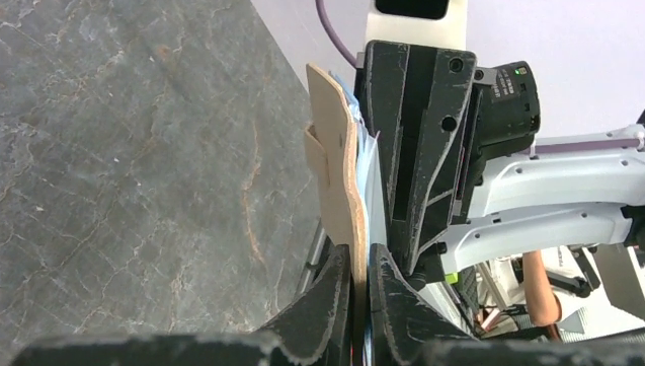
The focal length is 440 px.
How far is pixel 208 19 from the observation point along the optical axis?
0.531 meters

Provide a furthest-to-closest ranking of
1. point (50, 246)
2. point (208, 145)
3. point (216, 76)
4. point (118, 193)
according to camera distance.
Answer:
point (216, 76) > point (208, 145) > point (118, 193) > point (50, 246)

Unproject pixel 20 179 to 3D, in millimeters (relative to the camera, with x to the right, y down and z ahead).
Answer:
(-180, -1, 280)

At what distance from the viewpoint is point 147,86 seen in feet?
1.320

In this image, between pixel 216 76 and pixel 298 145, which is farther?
pixel 298 145

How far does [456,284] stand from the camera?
3.372 feet

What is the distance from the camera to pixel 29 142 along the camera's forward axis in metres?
0.294

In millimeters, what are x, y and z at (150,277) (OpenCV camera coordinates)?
(-124, 69, 329)

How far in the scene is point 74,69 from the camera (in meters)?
0.344

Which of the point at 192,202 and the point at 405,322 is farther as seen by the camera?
the point at 192,202

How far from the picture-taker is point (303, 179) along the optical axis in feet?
1.914

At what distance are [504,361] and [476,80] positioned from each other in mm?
231

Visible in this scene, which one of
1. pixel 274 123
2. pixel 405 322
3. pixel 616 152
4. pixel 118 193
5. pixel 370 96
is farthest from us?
pixel 274 123

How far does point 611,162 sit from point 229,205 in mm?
351

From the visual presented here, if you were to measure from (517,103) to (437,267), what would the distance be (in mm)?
213

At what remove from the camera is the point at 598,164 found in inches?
13.96

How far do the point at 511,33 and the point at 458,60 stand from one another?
480 mm

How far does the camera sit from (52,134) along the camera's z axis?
12.13 inches

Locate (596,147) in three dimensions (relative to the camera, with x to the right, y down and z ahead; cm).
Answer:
(24.3, -3.2, 36.5)

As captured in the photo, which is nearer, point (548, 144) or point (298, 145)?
point (548, 144)

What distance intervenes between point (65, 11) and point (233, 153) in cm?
18.5

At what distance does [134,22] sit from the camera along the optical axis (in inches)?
16.49

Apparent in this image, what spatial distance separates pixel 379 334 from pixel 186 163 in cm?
36.0
